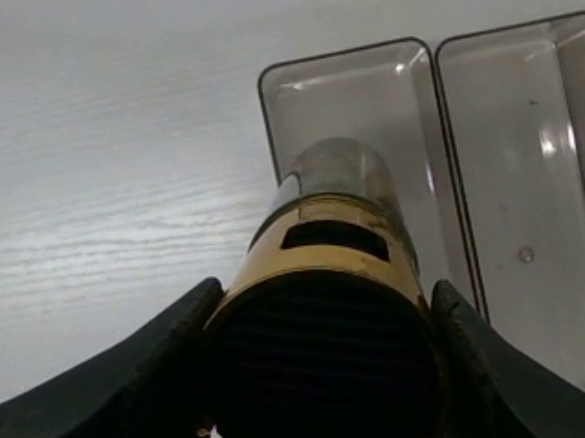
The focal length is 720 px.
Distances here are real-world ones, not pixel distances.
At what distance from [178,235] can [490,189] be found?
16.7 cm

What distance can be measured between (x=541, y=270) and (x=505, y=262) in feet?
0.068

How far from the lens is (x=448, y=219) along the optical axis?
381 mm

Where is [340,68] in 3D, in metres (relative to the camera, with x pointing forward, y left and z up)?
(0.377, -0.025, 0.079)

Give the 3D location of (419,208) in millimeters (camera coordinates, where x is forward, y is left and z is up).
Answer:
(381, -68, 6)

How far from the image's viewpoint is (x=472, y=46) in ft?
1.229

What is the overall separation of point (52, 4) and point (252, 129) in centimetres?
12.1

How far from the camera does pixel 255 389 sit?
12.3cm

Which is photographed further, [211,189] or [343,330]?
[211,189]

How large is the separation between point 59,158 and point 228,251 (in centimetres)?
10.0

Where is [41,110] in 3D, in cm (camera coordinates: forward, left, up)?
(38.3, 12.9, 5.6)

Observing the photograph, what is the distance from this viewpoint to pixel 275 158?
0.380 m

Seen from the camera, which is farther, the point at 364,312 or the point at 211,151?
the point at 211,151

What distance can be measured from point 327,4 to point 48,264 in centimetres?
19.9

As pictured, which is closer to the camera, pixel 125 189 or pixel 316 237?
pixel 316 237

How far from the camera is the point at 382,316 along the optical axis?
0.119 meters

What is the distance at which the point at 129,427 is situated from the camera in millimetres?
90

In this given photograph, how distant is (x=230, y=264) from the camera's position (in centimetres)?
38.5

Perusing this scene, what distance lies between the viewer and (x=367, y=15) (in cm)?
37.5

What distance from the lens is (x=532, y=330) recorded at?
383 millimetres

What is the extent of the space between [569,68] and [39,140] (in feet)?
0.925
